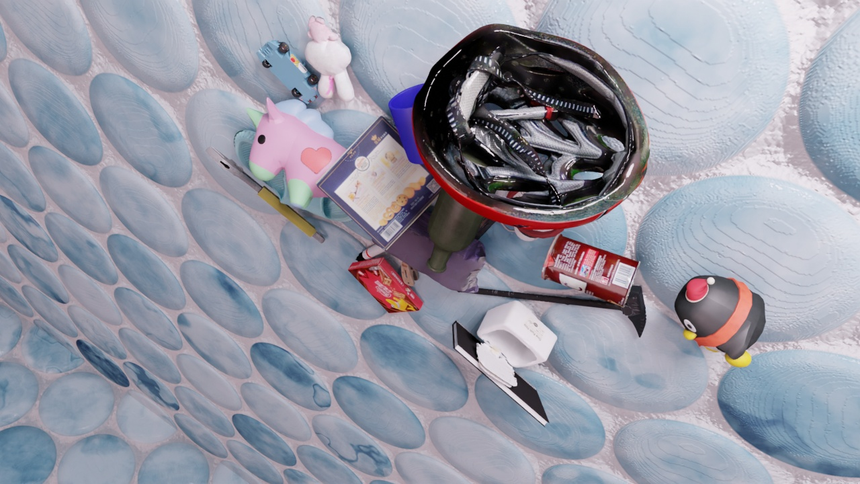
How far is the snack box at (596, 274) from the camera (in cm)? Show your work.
Opposite edges: (546, 256), (632, 286)
Actual span ≈ 12.9 cm
Span in the image = sqrt((632 - 546)^2 + (286 - 256)^2) = 91 px
Focal length ≈ 620 px
Depth = focal length * actual span / span in the image = 620 * 12.9 / 91 = 87.9 cm
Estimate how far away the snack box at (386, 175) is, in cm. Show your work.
Opposite edges: (348, 148), (418, 217)
Actual span ≈ 14.8 cm
Span in the image = sqrt((418 - 348)^2 + (217 - 148)^2) = 98 px
Depth = focal length * actual span / span in the image = 620 * 14.8 / 98 = 93.6 cm
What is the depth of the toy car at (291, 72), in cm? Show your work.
Opposite edges: (264, 44), (317, 98)
Actual span ≈ 11.5 cm
Span in the image = sqrt((317 - 264)^2 + (98 - 44)^2) = 76 px
Depth = focal length * actual span / span in the image = 620 * 11.5 / 76 = 93.8 cm
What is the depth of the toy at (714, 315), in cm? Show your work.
Opposite edges: (679, 291), (759, 337)
Actual span ≈ 11.9 cm
Span in the image = sqrt((759 - 679)^2 + (337 - 291)^2) = 92 px
Depth = focal length * actual span / span in the image = 620 * 11.9 / 92 = 80.2 cm
